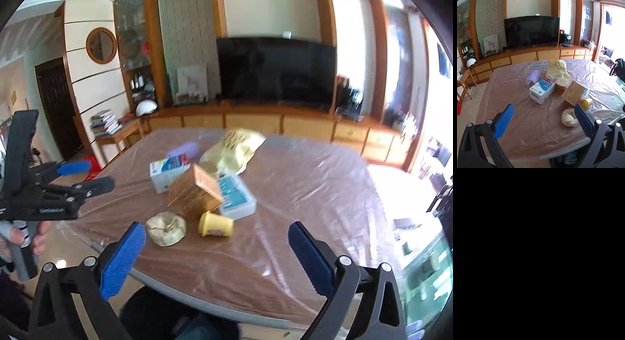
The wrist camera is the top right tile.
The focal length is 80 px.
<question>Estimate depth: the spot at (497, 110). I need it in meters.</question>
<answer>0.207 m.</answer>
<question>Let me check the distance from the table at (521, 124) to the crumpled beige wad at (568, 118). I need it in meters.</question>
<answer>0.119 m.</answer>
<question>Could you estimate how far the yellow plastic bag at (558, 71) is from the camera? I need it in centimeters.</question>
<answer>29.3 cm.</answer>
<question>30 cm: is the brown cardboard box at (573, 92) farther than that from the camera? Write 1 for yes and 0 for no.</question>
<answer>0</answer>
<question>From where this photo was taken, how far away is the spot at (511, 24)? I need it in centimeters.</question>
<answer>116.1 cm.</answer>
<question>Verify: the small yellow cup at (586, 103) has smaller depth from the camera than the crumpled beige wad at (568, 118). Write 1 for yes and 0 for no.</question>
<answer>0</answer>
